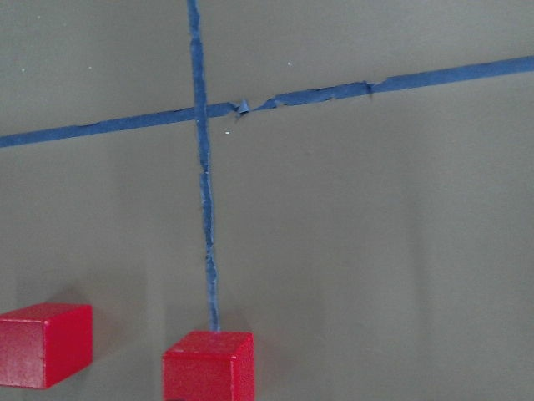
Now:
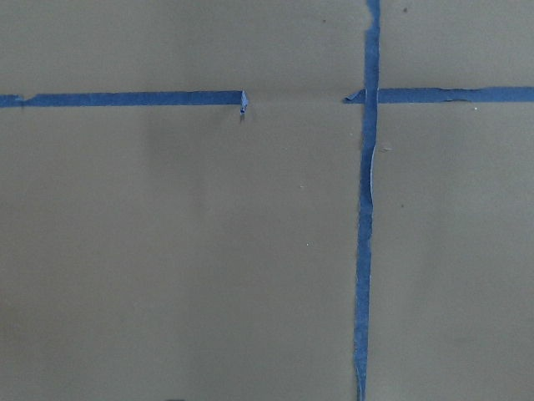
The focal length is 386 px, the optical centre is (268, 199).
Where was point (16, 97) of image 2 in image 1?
[362, 84]
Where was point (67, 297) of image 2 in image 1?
[446, 310]
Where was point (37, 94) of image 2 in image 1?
[389, 78]
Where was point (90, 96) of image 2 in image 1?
[457, 70]
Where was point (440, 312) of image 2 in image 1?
out of view
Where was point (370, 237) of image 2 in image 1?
out of view
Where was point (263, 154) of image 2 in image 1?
out of view
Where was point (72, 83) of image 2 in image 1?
[432, 59]
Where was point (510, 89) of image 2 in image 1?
out of view
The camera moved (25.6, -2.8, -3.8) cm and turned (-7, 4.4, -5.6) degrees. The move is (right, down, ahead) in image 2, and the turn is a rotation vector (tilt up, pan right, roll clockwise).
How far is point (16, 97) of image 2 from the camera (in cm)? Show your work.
Same point in image 1: (362, 84)
Lens distortion: small
With the camera's turn undone = (362, 84) rotated by (7, -4.4, 5.6) degrees = (348, 42)
Shift in x = 348 - 16 = 332 px
Pixels from centre = 348 - 268 = 80 px
Depth = (focal length · move right - pixels from centre · move ahead) / shift = (386 · 25.6 - 80 · (-3.8)) / 332 = (9881.6 - (-304)) / 332 = 10185.6 / 332 = 30.7 cm
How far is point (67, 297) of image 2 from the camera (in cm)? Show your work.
Same point in image 1: (446, 310)
Lens distortion: small
With the camera's turn undone = (446, 310) rotated by (7, -4.4, 5.6) degrees = (398, 272)
Shift in x = 398 - 67 = 331 px
Pixels from centre = 398 - 268 = 130 px
Depth = (focal length · move right - pixels from centre · move ahead) / shift = (386 · 25.6 - 130 · (-3.8)) / 331 = (9881.6 - (-494)) / 331 = 10375.6 / 331 = 31.3 cm
